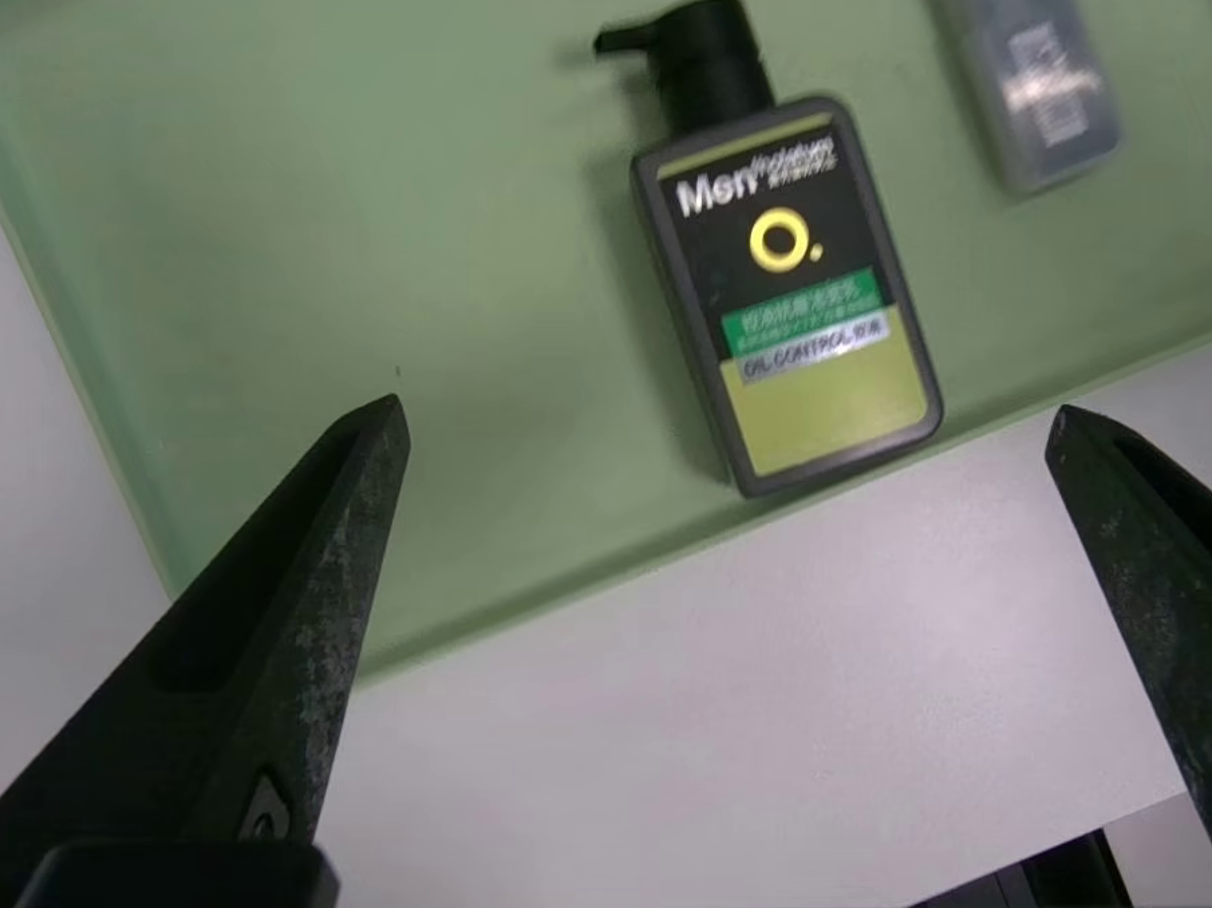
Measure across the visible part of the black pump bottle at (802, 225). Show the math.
True size ≈ 6.1 cm
Edges: (665, 271), (878, 201)
Apparent size = √((878 − 665)² + (271 − 201)²) = 224 px
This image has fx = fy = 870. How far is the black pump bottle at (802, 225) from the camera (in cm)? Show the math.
Distance from the camera = focal length × true size / apparent size = 870 × 6.1 / 224 = 23.7 cm
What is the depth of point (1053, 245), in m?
0.275
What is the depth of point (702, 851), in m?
0.284
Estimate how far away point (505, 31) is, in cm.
26.5
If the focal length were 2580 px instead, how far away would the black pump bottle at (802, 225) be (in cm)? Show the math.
Distance from the camera = focal length × true size / apparent size = 2580 × 6.1 / 224 = 70.3 cm
